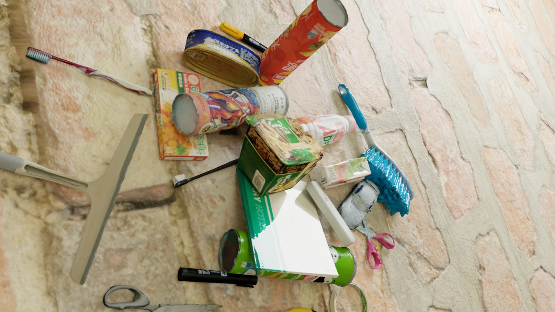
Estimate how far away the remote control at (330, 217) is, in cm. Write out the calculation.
Edge pixels: (309, 182), (351, 244)
True size across the line of sight ≈ 13.9 cm
Size in pixels = √((351 - 309)² + (244 - 182)²) = 75 px
Focal length ≈ 400 px
Distance = focal length × true size / size in pixels = 400 × 13.9 / 75 = 74.1 cm
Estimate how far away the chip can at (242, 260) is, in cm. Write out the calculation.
Edge pixels: (219, 249), (356, 268)
True size across the line of sight ≈ 23.5 cm
Size in pixels = √((356 - 219)² + (268 - 249)²) = 138 px
Distance = focal length × true size / size in pixels = 400 × 23.5 / 138 = 68.1 cm
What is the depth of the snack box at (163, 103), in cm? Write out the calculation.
Edge pixels: (176, 71), (184, 160)
True size across the line of sight ≈ 15.2 cm
Size in pixels = √((184 - 176)² + (160 - 71)²) = 89 px
Distance = focal length × true size / size in pixels = 400 × 15.2 / 89 = 68.3 cm
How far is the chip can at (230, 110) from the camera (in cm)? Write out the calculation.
Edge pixels: (171, 115), (288, 104)
True size across the line of sight ≈ 20.4 cm
Size in pixels = √((288 - 171)² + (115 - 104)²) = 118 px
Distance = focal length × true size / size in pixels = 400 × 20.4 / 118 = 69.2 cm
